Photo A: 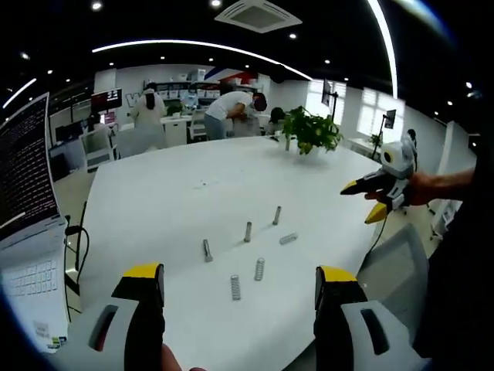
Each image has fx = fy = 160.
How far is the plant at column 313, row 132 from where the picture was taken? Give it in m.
0.789
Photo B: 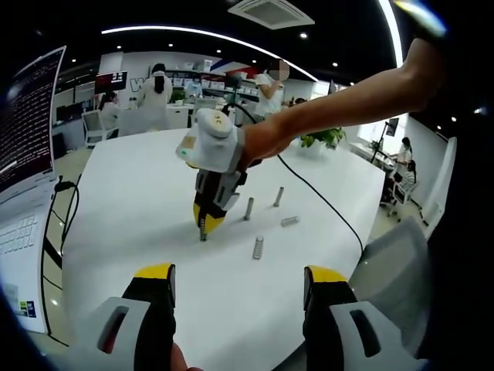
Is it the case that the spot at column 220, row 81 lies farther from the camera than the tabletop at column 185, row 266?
yes
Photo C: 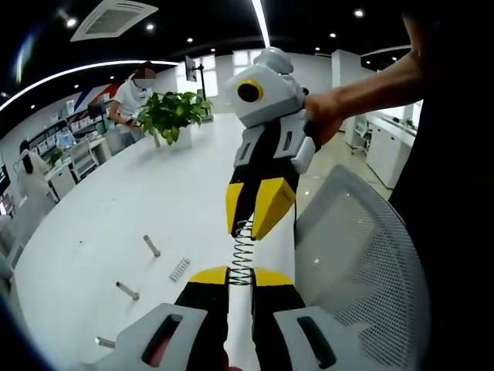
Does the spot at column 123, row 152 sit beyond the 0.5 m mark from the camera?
yes
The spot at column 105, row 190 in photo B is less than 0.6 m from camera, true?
yes
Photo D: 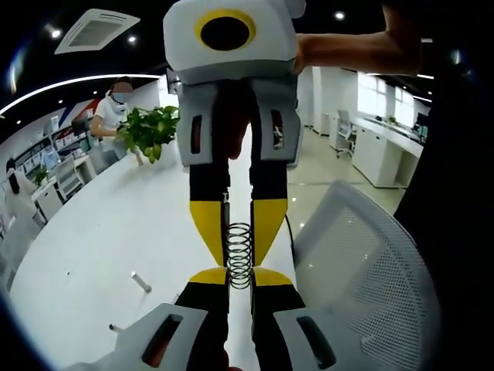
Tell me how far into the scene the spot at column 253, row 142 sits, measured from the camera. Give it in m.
0.100
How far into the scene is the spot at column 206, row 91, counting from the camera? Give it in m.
0.092
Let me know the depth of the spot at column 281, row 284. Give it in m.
0.077
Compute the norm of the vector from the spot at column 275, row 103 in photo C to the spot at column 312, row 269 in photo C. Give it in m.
0.283
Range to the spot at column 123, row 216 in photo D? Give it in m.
0.429
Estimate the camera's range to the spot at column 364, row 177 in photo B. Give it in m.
0.865
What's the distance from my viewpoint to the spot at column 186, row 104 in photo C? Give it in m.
0.634
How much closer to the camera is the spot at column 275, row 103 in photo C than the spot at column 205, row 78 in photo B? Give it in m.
4.508
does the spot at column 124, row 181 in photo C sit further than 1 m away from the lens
no
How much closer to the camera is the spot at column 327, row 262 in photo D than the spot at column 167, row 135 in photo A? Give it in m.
2.357
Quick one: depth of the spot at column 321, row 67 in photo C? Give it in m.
3.510
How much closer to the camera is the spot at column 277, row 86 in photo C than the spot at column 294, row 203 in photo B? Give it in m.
0.343
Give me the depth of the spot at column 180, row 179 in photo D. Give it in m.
0.613
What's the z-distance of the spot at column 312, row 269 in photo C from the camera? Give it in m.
0.266
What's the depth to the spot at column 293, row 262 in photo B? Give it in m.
0.291
